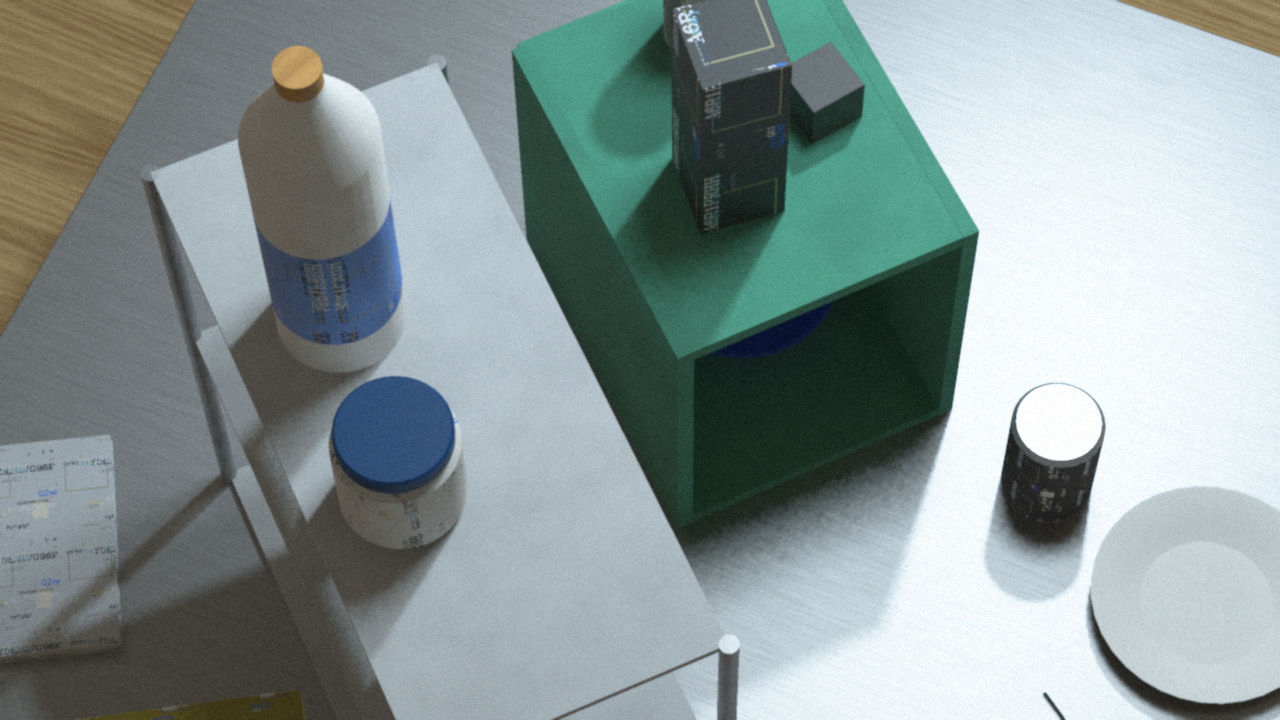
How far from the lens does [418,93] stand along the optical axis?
8.020 ft

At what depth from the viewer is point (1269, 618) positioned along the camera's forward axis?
9.100ft

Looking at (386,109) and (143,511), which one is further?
(143,511)

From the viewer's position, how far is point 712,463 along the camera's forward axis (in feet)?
9.290

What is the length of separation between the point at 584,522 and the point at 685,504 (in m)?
0.499

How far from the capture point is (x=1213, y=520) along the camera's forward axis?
280.6 cm

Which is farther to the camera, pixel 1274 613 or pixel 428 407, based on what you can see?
pixel 1274 613

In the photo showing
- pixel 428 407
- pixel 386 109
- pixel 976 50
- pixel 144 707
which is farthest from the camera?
pixel 976 50

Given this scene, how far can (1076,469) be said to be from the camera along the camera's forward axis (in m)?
2.733

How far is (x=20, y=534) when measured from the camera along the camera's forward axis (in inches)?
110.59

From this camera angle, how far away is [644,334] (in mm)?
2637

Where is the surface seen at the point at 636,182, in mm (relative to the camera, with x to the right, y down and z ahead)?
(-3, -133, 2627)

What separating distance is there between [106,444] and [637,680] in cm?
75.6

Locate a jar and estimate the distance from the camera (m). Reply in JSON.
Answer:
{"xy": [398, 462], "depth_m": 2.207}

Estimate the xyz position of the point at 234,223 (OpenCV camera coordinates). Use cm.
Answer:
(-27.7, -9.3, 239.8)

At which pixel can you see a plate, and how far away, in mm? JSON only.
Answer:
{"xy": [1194, 593], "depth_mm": 2784}

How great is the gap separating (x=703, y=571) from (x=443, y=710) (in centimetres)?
59.9

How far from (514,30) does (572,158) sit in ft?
1.408

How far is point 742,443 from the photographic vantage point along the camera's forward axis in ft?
9.316
